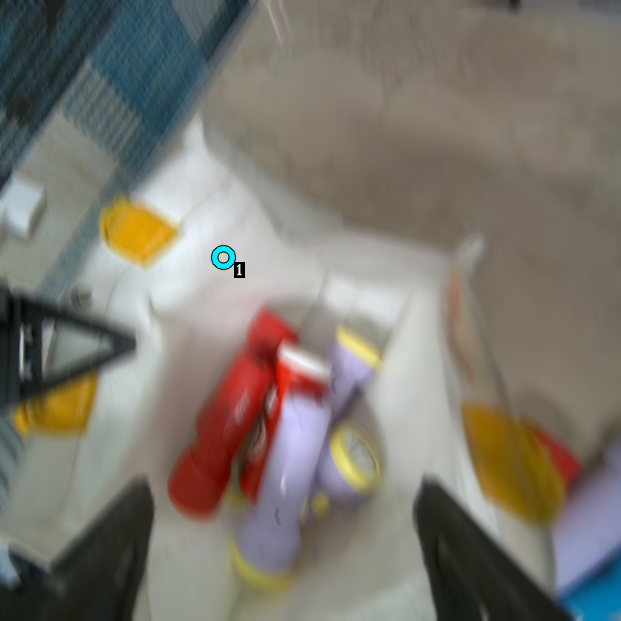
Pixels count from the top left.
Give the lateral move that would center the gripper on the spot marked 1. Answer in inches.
left by 1.8
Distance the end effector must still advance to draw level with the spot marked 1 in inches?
6.6
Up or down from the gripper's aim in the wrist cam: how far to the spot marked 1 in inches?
up by 0.4
